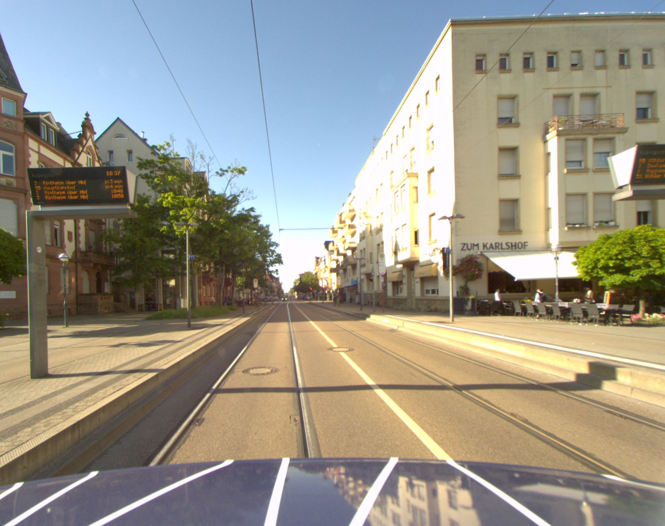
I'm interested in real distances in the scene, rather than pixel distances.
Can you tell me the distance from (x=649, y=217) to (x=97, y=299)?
40918mm

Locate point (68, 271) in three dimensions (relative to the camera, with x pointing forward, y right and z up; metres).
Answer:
(24.09, -22.41, -0.63)

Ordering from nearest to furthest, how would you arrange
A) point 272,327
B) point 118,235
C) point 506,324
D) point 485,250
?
point 506,324 < point 272,327 < point 485,250 < point 118,235

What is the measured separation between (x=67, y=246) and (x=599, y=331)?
1329 inches

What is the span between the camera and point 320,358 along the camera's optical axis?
8238 millimetres

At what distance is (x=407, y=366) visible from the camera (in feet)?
24.5

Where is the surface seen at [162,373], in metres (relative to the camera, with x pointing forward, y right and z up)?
(5.23, -3.11, -1.99)

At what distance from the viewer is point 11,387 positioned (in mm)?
4504

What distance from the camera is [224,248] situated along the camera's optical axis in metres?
28.6

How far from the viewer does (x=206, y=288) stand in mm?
45526

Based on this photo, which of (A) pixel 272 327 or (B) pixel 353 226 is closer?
(A) pixel 272 327

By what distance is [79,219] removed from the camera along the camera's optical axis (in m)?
4.79

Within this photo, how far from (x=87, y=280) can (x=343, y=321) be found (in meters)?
24.4

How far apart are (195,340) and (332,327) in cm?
804

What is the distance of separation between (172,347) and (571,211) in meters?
24.1

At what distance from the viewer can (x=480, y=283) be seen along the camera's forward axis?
21799 millimetres

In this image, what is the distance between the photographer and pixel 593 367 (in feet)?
20.1

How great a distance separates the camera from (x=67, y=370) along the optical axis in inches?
224

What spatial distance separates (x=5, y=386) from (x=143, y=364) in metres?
2.21

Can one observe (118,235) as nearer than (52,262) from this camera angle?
No

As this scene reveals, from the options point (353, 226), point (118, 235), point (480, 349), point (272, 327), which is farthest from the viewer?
point (353, 226)

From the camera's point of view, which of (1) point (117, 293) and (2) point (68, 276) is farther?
(1) point (117, 293)

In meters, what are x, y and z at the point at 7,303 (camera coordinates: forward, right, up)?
(18.58, -22.22, -2.61)
